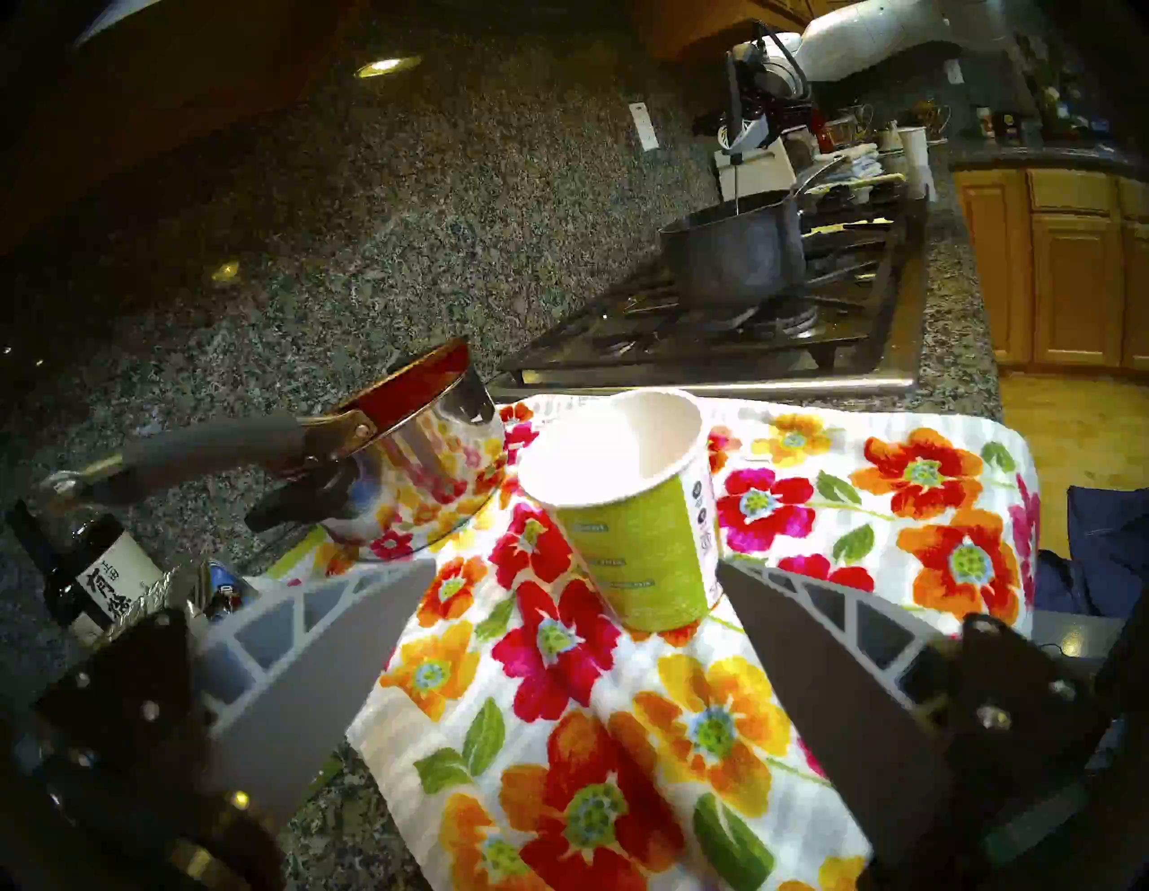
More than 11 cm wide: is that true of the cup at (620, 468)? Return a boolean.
false
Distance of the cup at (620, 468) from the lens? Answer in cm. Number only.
22.7
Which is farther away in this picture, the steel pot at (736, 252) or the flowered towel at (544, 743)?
steel pot
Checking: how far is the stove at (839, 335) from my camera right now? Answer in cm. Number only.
33.3
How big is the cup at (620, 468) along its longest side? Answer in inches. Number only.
4.5
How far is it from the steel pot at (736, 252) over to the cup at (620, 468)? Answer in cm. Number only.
29.5
